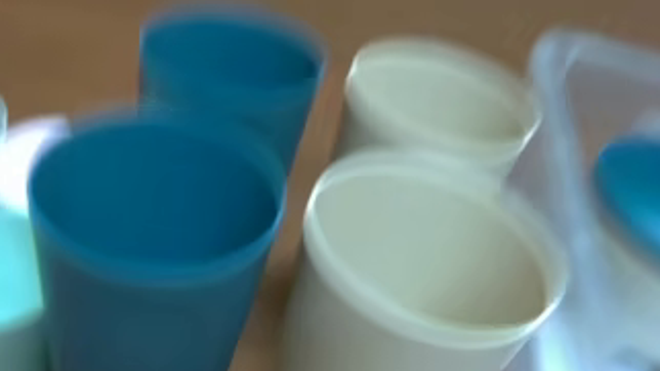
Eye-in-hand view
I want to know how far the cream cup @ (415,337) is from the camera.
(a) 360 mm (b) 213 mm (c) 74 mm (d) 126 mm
b
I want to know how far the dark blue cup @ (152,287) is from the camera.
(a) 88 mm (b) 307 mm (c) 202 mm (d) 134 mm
c
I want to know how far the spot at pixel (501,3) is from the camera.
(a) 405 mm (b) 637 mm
b
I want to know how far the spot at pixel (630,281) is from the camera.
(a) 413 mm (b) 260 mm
a
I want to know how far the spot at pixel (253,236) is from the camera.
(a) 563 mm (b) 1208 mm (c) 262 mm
c
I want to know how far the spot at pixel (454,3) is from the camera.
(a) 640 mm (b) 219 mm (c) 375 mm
a
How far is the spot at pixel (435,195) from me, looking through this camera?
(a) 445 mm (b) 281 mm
b
